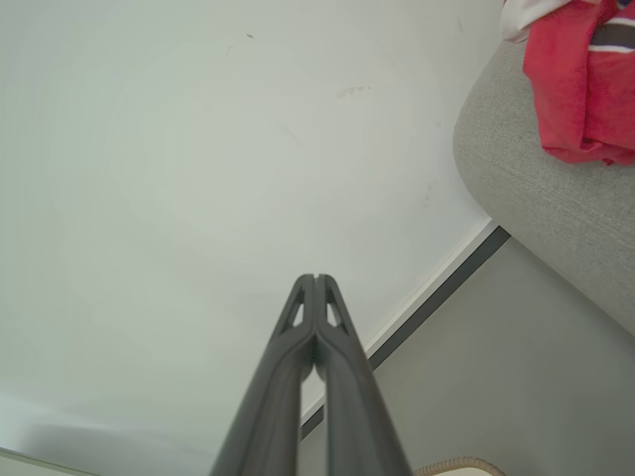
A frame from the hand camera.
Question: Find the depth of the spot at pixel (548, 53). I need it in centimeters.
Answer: 18.5 centimeters.

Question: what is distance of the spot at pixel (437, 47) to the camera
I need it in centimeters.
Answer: 50.8 centimeters.

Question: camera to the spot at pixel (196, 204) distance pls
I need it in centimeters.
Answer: 58.8 centimeters.

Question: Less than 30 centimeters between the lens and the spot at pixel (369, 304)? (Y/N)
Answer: N.

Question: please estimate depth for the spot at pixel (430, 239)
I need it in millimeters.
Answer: 667 millimeters.

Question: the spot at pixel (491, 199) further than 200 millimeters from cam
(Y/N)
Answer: Y.

